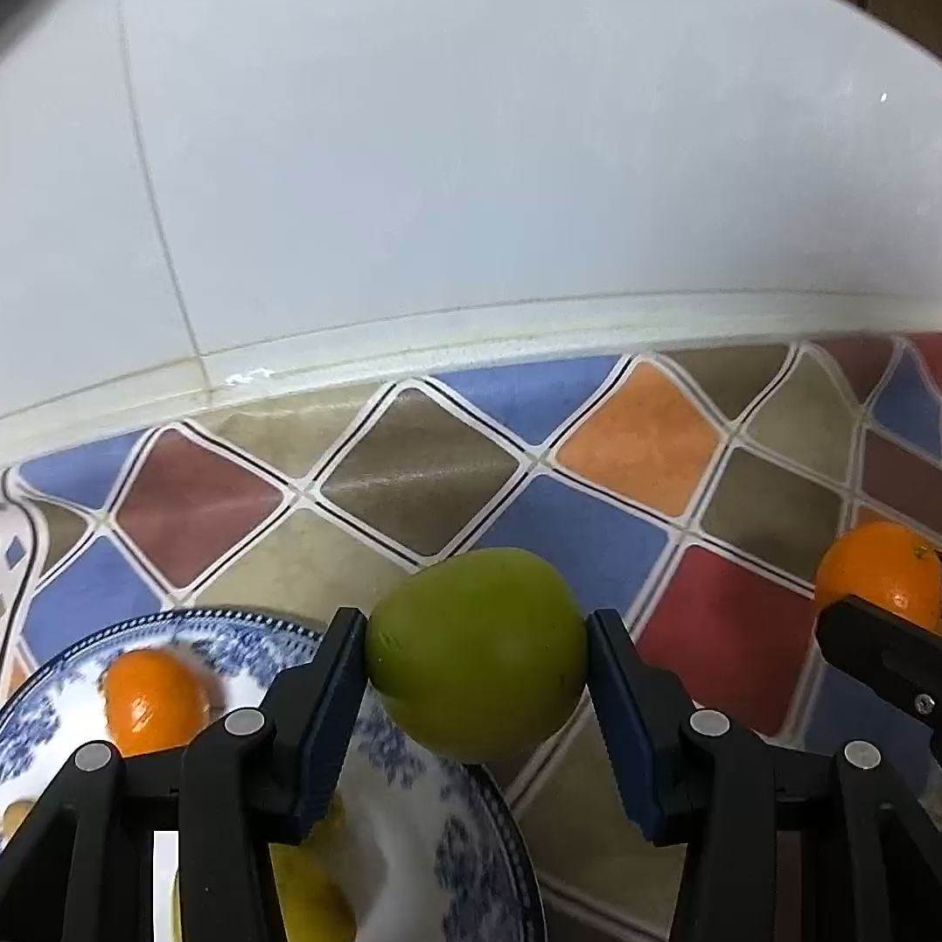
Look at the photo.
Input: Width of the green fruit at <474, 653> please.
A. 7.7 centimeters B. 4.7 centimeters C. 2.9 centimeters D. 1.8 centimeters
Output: B
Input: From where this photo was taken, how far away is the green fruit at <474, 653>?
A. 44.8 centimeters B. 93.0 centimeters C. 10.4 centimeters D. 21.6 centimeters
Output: C
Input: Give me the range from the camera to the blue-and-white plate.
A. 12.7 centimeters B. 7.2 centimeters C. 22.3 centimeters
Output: A
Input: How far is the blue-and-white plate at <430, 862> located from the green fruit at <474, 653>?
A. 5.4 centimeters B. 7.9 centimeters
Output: B
